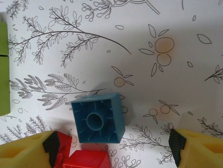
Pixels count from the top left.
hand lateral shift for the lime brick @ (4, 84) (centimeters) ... left by 11.6
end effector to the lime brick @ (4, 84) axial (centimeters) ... 6.0
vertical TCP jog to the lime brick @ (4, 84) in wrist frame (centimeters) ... up by 1.1
